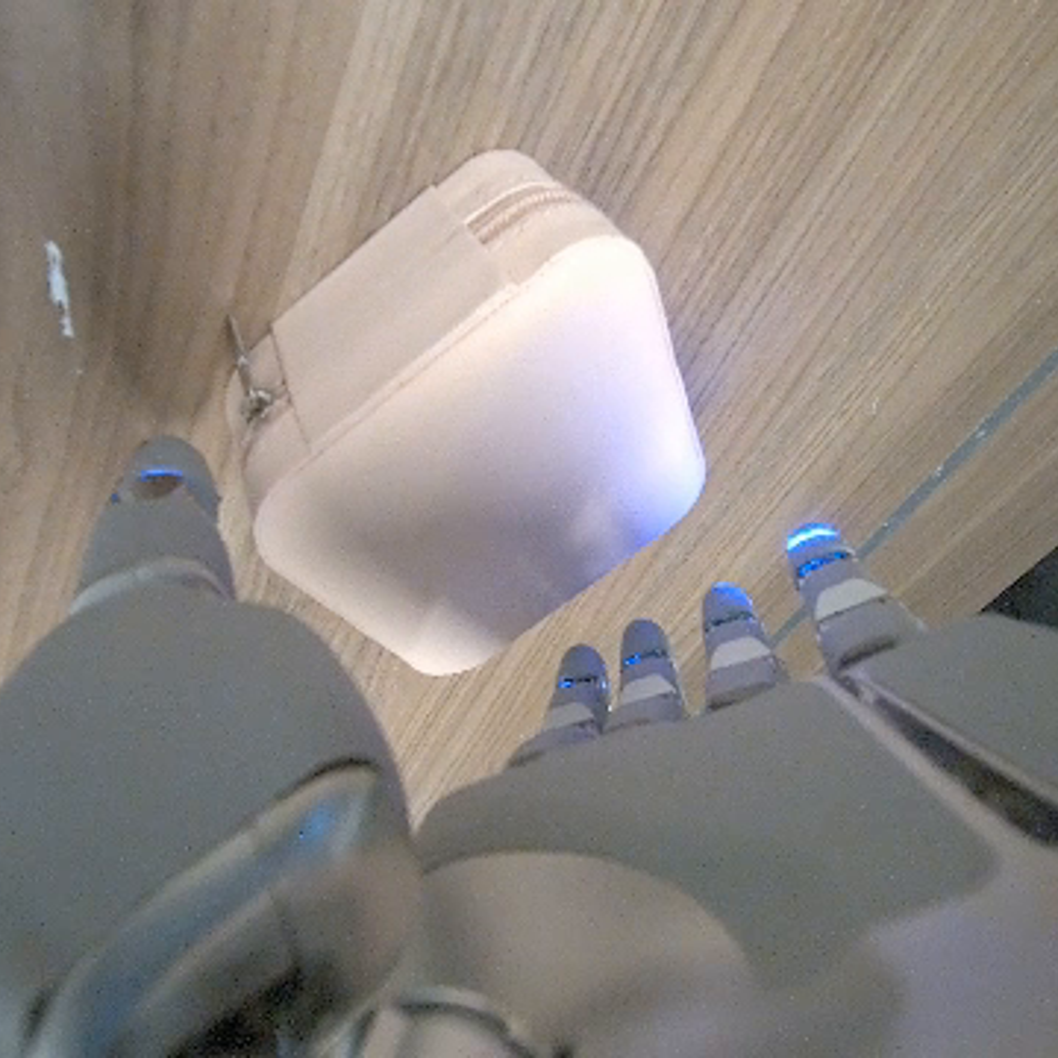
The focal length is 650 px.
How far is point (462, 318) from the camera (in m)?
0.13
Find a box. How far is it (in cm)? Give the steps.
Location: (471, 409)
Edges: (265, 562), (657, 282)
Span in pixels = √((657 − 265)² + (562 − 282)²) = 482 px
Actual span ≈ 9.9 cm
Distance = focal length × actual span ÷ span in pixels = 650 × 9.9 ÷ 482 = 13.4 cm
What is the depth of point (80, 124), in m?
0.12
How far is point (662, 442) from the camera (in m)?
0.16
